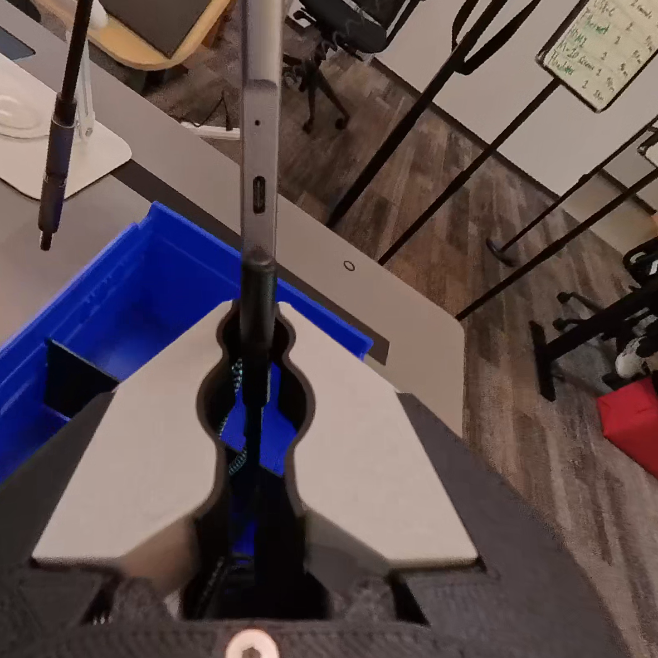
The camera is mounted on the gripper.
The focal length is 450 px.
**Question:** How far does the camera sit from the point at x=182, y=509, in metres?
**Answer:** 0.066 metres.

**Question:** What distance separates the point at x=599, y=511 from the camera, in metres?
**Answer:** 1.973 metres.

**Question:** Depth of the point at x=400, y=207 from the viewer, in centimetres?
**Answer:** 271.5 centimetres.

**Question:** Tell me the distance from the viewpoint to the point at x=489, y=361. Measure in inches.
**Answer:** 87.0 inches.

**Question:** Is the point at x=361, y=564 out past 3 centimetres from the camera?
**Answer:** Yep.

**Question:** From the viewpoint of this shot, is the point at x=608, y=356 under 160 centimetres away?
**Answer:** Nope.

